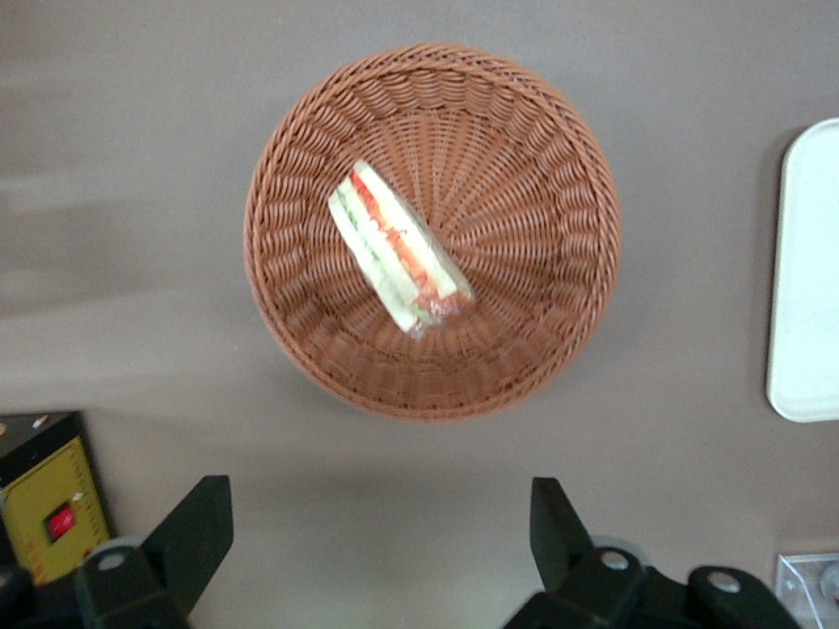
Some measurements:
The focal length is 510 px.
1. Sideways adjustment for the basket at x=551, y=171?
right: 12 centimetres
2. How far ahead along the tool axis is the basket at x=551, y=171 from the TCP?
approx. 27 centimetres
